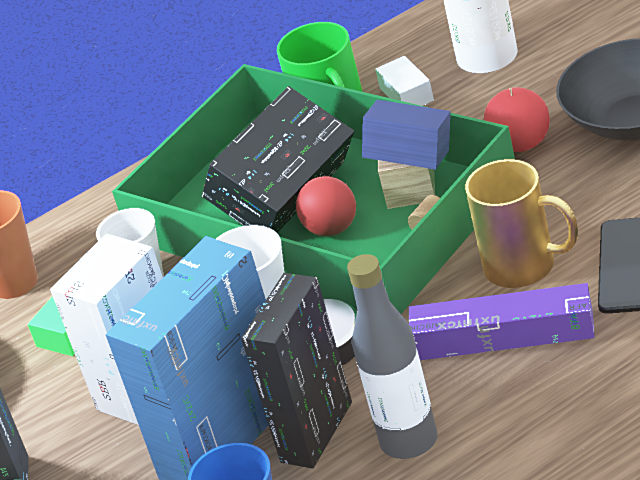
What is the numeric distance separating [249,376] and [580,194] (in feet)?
1.54

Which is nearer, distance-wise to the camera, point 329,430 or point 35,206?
point 329,430

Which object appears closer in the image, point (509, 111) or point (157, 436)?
point (157, 436)

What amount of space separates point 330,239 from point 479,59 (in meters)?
0.34

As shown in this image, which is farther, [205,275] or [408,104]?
[408,104]

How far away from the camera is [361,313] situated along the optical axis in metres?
2.07

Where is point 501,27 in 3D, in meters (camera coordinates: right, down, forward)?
(0.219, -0.256, 2.622)

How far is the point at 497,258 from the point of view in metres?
2.31

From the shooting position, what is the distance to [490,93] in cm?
261.7

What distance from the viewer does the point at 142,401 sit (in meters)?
2.14

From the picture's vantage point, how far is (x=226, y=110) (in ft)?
8.63

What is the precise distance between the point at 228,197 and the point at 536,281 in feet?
1.22

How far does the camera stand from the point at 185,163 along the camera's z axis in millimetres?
2590

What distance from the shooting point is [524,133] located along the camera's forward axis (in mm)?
2472

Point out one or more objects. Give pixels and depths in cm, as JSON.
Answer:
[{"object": "box", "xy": [502, 321], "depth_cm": 223.7}]

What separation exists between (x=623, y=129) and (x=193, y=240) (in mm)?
499

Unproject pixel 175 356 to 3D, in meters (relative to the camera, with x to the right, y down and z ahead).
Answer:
(-0.139, 0.112, 2.096)

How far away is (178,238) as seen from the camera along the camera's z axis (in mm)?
2479
